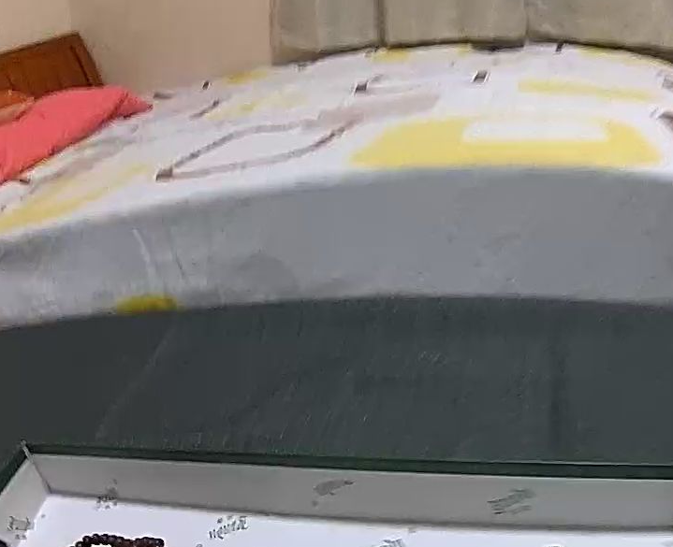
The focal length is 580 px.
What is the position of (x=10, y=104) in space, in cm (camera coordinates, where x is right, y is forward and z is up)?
(-88.1, 134.4, 51.5)

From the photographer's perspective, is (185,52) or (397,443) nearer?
(397,443)

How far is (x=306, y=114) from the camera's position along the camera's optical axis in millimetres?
847

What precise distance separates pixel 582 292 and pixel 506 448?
169mm

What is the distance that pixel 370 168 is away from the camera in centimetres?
45.4

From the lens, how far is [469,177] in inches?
16.44

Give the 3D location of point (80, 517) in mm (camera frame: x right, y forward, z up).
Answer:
(-138, 259, -117)

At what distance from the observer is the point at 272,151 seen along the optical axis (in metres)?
0.633

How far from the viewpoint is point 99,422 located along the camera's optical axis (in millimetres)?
370

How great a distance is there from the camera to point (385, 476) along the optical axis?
0.213 metres

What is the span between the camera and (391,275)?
44.7 centimetres

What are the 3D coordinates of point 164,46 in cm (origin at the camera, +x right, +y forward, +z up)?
(-65.8, 200.8, 89.4)

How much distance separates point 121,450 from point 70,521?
5.5 centimetres

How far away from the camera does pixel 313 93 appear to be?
1.058 metres

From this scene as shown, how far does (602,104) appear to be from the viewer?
653mm

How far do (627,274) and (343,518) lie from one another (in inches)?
11.12

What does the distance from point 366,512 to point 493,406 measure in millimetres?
119

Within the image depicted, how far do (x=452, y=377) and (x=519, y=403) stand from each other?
0.153 ft

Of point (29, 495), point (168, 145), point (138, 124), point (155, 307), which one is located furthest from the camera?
point (138, 124)

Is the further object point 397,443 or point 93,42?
point 93,42

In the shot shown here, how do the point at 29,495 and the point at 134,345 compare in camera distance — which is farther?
the point at 134,345

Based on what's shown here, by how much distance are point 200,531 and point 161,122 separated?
3.780 ft

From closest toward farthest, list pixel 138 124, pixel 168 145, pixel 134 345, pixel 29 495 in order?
1. pixel 29 495
2. pixel 134 345
3. pixel 168 145
4. pixel 138 124
